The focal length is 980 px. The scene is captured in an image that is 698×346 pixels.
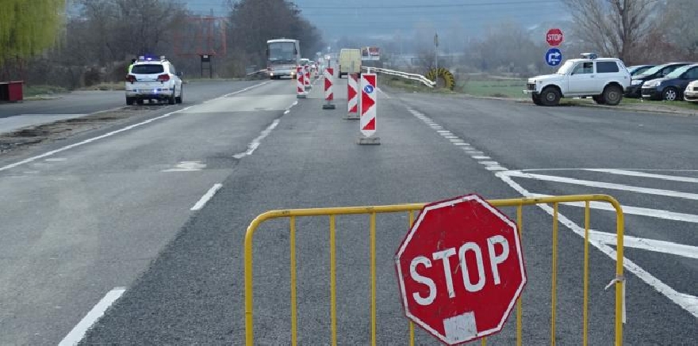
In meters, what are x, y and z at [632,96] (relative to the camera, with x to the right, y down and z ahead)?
(12.21, -3.28, 42.03)

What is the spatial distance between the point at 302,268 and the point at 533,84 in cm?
2944

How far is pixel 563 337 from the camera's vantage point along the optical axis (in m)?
6.23

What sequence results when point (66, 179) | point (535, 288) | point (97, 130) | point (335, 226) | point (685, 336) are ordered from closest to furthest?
point (685, 336) → point (535, 288) → point (335, 226) → point (66, 179) → point (97, 130)

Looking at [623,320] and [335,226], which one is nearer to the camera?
[623,320]

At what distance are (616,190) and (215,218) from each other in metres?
5.37

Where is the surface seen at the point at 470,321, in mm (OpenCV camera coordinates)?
(633, 771, 5074)

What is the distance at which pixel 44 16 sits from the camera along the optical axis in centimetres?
4256

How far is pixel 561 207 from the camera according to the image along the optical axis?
11.3 metres

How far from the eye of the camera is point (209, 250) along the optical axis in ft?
29.4

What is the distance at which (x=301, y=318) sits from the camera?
6652 millimetres

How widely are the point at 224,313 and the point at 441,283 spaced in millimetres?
2312

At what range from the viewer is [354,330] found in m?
6.41

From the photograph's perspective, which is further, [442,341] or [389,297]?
[389,297]

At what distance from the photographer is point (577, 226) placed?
9969 mm

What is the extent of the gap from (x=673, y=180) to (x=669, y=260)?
18.9ft

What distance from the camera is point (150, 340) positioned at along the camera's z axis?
6.21 m

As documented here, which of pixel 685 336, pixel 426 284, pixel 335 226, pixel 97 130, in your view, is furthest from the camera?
pixel 97 130

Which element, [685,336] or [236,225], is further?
[236,225]

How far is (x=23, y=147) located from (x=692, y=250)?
15362 mm

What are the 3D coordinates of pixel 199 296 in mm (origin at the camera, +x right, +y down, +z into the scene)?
(-1117, 924, 7289)

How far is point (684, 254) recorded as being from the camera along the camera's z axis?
872 centimetres

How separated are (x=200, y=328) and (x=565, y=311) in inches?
99.5
